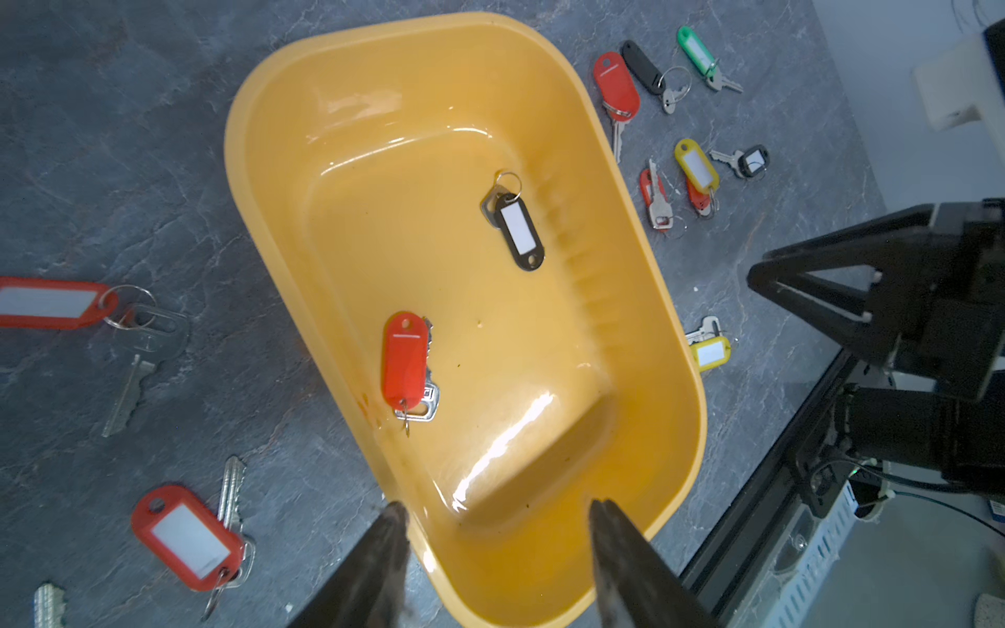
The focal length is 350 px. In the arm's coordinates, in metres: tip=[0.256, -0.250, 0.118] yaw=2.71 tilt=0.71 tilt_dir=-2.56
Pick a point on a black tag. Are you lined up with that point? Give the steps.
Black tag: at (514, 223)
Going straight down, the gripper lands at: (418, 435)
Gap right in the picture: about 0.056 m
Gap up in the picture: about 0.119 m
Picture right, in the arm's axes = (cos(yaw), sin(yaw)) = (cos(2.71), sin(2.71)) = (-0.908, 0.418)
Picture up, in the arm's axes = (-sin(yaw), cos(yaw)) = (-0.418, -0.908)
Move = gap right * picture right + gap up * picture up = 0.056 * (-0.908, 0.418) + 0.119 * (-0.418, -0.908) = (-0.101, -0.085) m
New position = tip + move = (0.256, -0.250) + (-0.101, -0.085) = (0.155, -0.335) m
Length of the move = sqrt((-0.101)^2 + (-0.085)^2) = 0.132 m
Lined up (within 0.02 m)? 0.132 >= 0.02, so no
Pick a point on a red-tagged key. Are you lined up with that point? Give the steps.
Red-tagged key: at (176, 526)
Going straight down, the gripper lands at: (418, 435)
Gap right in the picture: about -0.103 m
Gap up in the picture: about -0.028 m
Picture right, in the arm's axes = (cos(yaw), sin(yaw)) = (cos(2.71), sin(2.71)) = (-0.908, 0.418)
Picture up, in the arm's axes = (-sin(yaw), cos(yaw)) = (-0.418, -0.908)
Move = gap right * picture right + gap up * picture up = -0.103 * (-0.908, 0.418) + (-0.028) * (-0.418, -0.908) = (0.105, -0.018) m
New position = tip + move = (0.256, -0.250) + (0.105, -0.018) = (0.361, -0.268) m
Length of the move = sqrt(0.105^2 + (-0.018)^2) = 0.107 m
Lined up (within 0.02 m)? 0.107 >= 0.02, so no
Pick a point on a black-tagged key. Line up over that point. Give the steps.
Black-tagged key: at (644, 68)
Going straight down, the gripper lands at: (418, 435)
Gap right in the picture: about 0.177 m
Gap up in the picture: about 0.262 m
Picture right, in the arm's axes = (cos(yaw), sin(yaw)) = (cos(2.71), sin(2.71)) = (-0.908, 0.418)
Picture up, in the arm's axes = (-sin(yaw), cos(yaw)) = (-0.418, -0.908)
Move = gap right * picture right + gap up * picture up = 0.177 * (-0.908, 0.418) + 0.262 * (-0.418, -0.908) = (-0.270, -0.164) m
New position = tip + move = (0.256, -0.250) + (-0.270, -0.164) = (-0.014, -0.414) m
Length of the move = sqrt((-0.270)^2 + (-0.164)^2) = 0.316 m
Lined up to begin with (within 0.02 m)? 0.316 >= 0.02, so no
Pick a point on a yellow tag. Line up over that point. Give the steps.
Yellow tag: at (710, 351)
Going straight down, the gripper lands at: (418, 435)
Gap right in the picture: about 0.239 m
Gap up in the picture: about 0.045 m
Picture right, in the arm's axes = (cos(yaw), sin(yaw)) = (cos(2.71), sin(2.71)) = (-0.908, 0.418)
Picture up, in the arm's axes = (-sin(yaw), cos(yaw)) = (-0.418, -0.908)
Move = gap right * picture right + gap up * picture up = 0.239 * (-0.908, 0.418) + 0.045 * (-0.418, -0.908) = (-0.236, 0.059) m
New position = tip + move = (0.256, -0.250) + (-0.236, 0.059) = (0.020, -0.191) m
Length of the move = sqrt((-0.236)^2 + 0.059^2) = 0.243 m
Lined up to begin with (within 0.02 m)? 0.243 >= 0.02, so no
